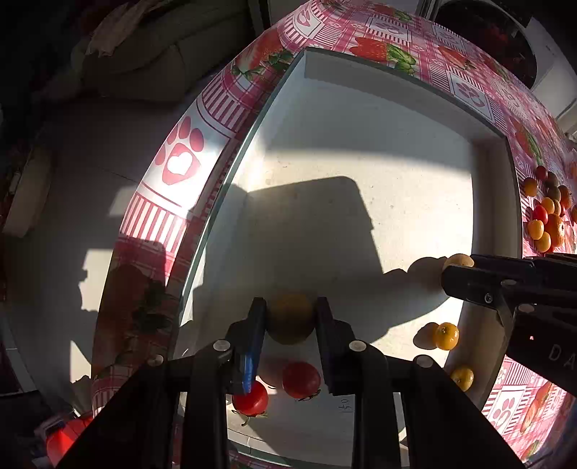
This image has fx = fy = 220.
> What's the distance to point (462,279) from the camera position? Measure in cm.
Roughly 9.5 cm
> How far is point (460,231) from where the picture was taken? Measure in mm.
Roughly 137 mm
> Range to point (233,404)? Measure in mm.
Roughly 106 mm
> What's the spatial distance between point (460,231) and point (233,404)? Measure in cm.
Roughly 20.1 cm
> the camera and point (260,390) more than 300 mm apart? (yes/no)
No
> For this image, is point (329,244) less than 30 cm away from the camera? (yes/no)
Yes
